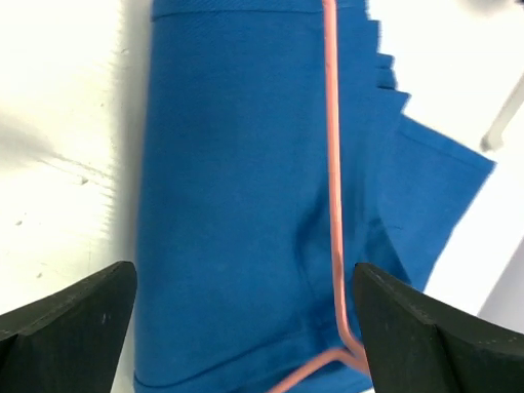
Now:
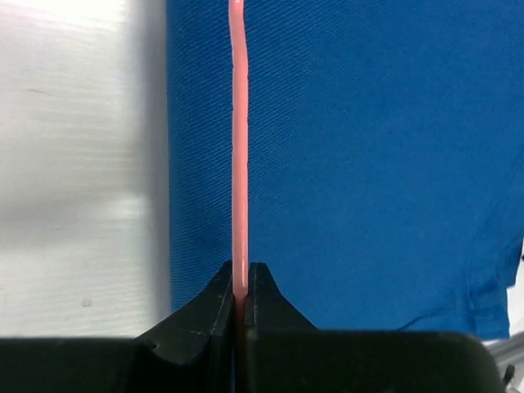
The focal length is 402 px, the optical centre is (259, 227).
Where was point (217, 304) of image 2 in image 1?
on the gripper
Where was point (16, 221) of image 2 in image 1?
out of view
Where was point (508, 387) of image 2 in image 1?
on the gripper
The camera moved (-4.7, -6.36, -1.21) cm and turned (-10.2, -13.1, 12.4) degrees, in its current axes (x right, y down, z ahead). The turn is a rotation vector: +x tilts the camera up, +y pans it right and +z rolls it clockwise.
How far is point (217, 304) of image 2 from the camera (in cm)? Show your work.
Same point in image 1: it moves with the camera, so can't triangulate
Depth by eye ≈ 10.1 cm
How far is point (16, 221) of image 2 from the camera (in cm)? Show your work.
Same point in image 1: out of view, so can't triangulate
Depth by eye ≈ 15.7 cm
